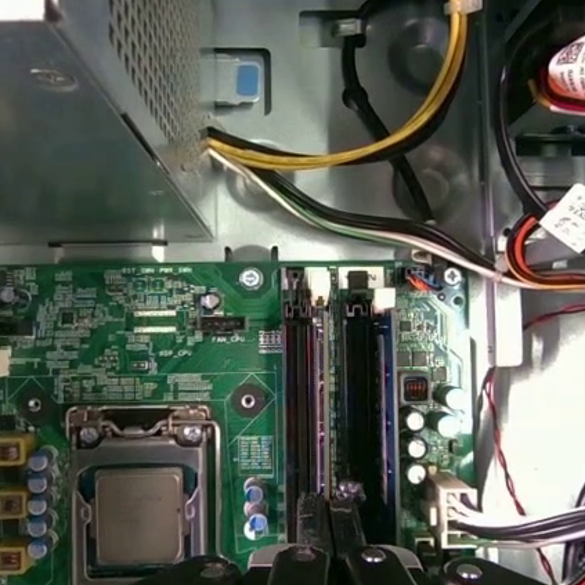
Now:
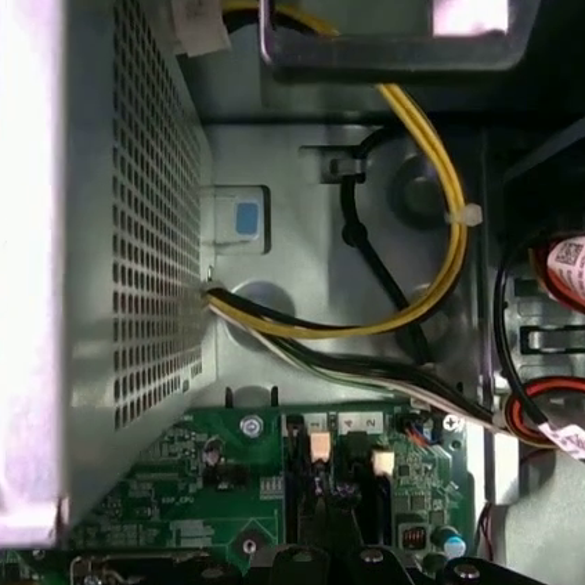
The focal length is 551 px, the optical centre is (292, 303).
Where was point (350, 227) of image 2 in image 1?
[350, 91]
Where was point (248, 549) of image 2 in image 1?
[247, 404]
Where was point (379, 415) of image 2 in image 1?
[380, 270]
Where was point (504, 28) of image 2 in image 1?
out of view
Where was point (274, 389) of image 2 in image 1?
[274, 248]
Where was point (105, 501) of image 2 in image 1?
[103, 353]
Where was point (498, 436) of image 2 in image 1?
[500, 296]
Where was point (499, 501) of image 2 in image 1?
[503, 363]
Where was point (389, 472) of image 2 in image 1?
[390, 309]
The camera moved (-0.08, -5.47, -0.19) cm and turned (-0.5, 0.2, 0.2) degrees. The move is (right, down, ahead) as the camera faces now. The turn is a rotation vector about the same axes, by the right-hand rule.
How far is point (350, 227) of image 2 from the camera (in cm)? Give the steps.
In image 1: (350, 91)
Lens distortion: small
Corrected for the turn = (350, 91) rotated by (0.5, -0.2, -0.2) degrees = (347, 85)
Parallax in y = 85 - 227 = -142 px
Pixels from centre = 85 - 303 = -218 px
Depth = (focal length · move down - pixels from centre · move ahead) / parallax = (551 · (-5.47) - (-218) · (-0.19)) / (-142) = (-3013.97 - 41.42) / (-142) = -3055.39 / (-142) = 21.5 cm
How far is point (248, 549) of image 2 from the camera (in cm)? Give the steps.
In image 1: (247, 404)
Lens distortion: small
Corrected for the turn = (247, 404) rotated by (0.5, -0.2, -0.2) degrees = (245, 399)
Parallax in y = 399 - 549 = -150 px
Pixels from centre = 399 - 303 = 96 px
Depth = (focal length · move down - pixels from centre · move ahead) / parallax = (551 · (-5.47) - 96 · (-0.19)) / (-150) = (-3013.97 - (-18.24)) / (-150) = -2995.73 / (-150) = 20.0 cm
